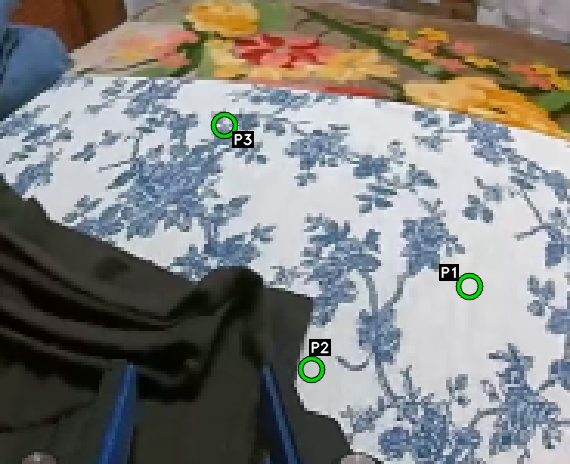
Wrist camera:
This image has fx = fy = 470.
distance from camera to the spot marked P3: 29 cm
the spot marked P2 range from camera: 17 cm
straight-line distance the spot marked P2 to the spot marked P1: 8 cm
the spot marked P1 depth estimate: 20 cm
